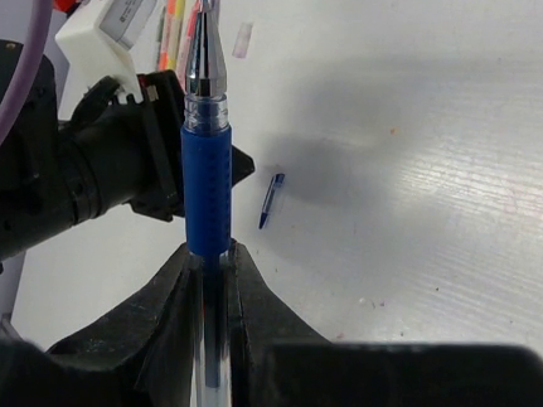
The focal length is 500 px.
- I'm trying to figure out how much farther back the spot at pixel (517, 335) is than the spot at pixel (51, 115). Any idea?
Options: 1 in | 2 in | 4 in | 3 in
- 2 in
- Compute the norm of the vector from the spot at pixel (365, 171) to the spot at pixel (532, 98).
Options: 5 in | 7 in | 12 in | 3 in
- 5 in
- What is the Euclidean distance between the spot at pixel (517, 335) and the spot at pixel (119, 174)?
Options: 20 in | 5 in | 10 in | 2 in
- 10 in
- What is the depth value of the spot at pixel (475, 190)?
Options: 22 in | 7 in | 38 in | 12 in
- 12 in
